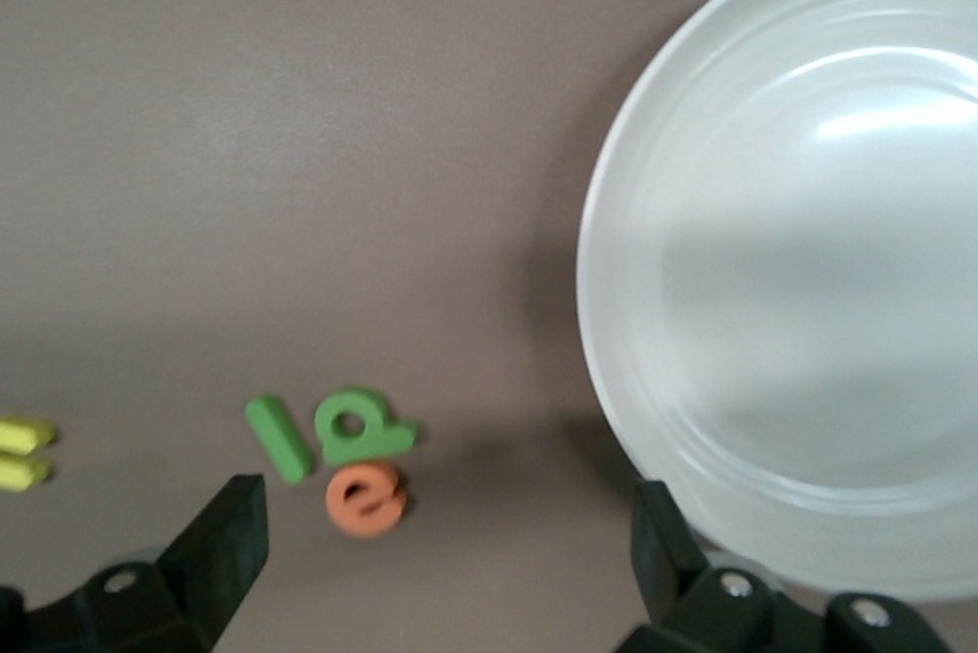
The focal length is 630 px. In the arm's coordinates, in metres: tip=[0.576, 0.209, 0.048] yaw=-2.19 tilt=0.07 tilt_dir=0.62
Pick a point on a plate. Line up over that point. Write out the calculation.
Plate: pixel (795, 235)
Going straight down, the gripper lands at: (474, 423)
Error right in the picture: about 0.105 m
Error up in the picture: about 0.065 m
Picture right, in the arm's axes = (cos(yaw), sin(yaw)) = (cos(-2.19), sin(-2.19)) = (-0.580, -0.814)
Picture up, in the arm's axes = (-sin(yaw), cos(yaw)) = (0.814, -0.580)
Move = error right * picture right + error up * picture up = 0.105 * (-0.580, -0.814) + 0.065 * (0.814, -0.580) = (-0.008, -0.123) m
Target = tip + move = (0.576, 0.209) + (-0.008, -0.123) = (0.568, 0.086) m
Length of the move = sqrt((-0.008)^2 + (-0.123)^2) = 0.123 m
Lined up to begin with (within 0.02 m)? 0.123 >= 0.02, so no
